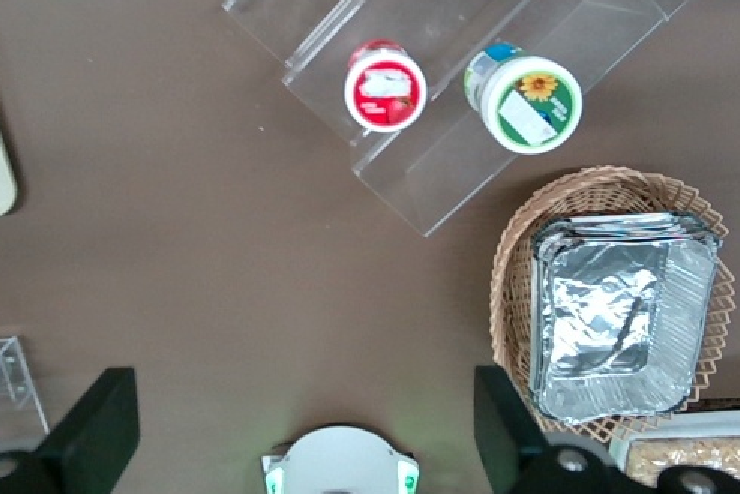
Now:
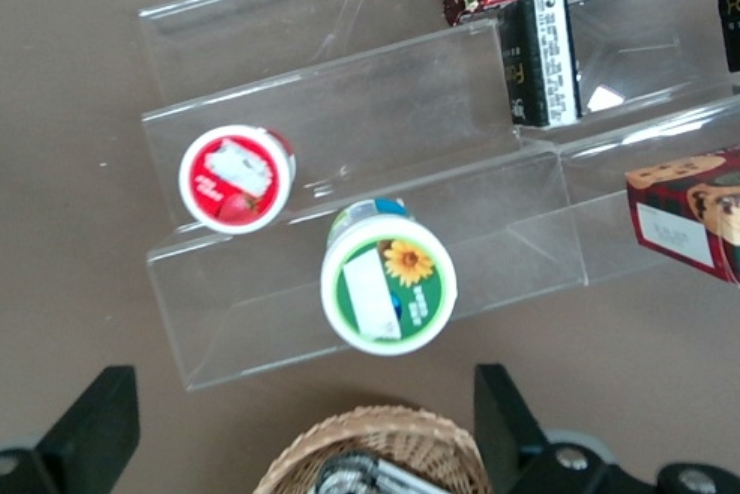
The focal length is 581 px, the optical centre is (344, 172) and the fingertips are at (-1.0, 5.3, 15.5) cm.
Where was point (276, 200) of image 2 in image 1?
[421, 91]
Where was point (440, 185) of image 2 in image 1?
[524, 12]
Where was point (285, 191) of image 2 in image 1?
[423, 81]
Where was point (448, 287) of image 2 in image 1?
[572, 86]
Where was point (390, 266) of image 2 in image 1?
[528, 94]
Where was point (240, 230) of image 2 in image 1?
[408, 122]
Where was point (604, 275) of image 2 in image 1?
[678, 5]
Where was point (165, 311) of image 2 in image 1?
[383, 198]
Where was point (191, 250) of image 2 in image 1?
[380, 151]
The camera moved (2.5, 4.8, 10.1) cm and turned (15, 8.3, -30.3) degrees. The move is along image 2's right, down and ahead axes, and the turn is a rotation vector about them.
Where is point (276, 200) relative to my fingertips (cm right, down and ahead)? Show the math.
Same point in image 1: (421, 91)
Lens distortion: small
Corrected for the turn = (421, 91) rotated by (-15, -8.3, 30.3) degrees = (331, 265)
Shift in y = 265 − 200 = 65 px
Pixels from centre = 265 − 172 = 93 px
Depth = (focal length × move down − pixels from centre × move ahead) ÷ shift = (581 × 4.8 − 93 × 10.1) ÷ 65 = (2788.8 − 939.3) ÷ 65 = 1849.5 ÷ 65 = 28.5 cm
Right of the camera = (x − centre x) × depth ÷ focal length = (276 − 344) × 28.5 ÷ 581 = -3.3 cm
Down from the camera = (y − centre y) × depth ÷ focal length = (200 − 172) × 28.5 ÷ 581 = 1.4 cm
Offset = (right, down, depth) − fingertips = (-3.3, 1.4, 28.5) − (-1.0, 5.3, 15.5) = (-2.3, -3.9, 13.0) cm
Would the fingertips close on that exact spot? no
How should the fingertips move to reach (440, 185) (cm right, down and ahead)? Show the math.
Same point in image 1: (524, 12)
Lens distortion: small
Corrected for the turn = (524, 12) rotated by (-15, -8.3, 30.3) degrees = (450, 249)
Shift in y = 249 − 185 = 64 px
Pixels from centre = 249 − 172 = 77 px
Depth = (focal length × move down − pixels from centre × move ahead) ÷ shift = (581 × 4.8 − 77 × 10.1) ÷ 64 = (2788.8 − 777.7) ÷ 64 = 2011.1 ÷ 64 = 31.4 cm
Right of the camera = (x − centre x) × depth ÷ focal length = (440 − 344) × 31.4 ÷ 581 = 5.2 cm
Down from the camera = (y − centre y) × depth ÷ focal length = (185 − 172) × 31.4 ÷ 581 = 0.7 cm
Offset = (right, down, depth) − fingertips = (5.2, 0.7, 31.4) − (-1.0, 5.3, 15.5) = (6.2, -4.6, 15.9) cm
Would the fingertips close on that exact spot? no
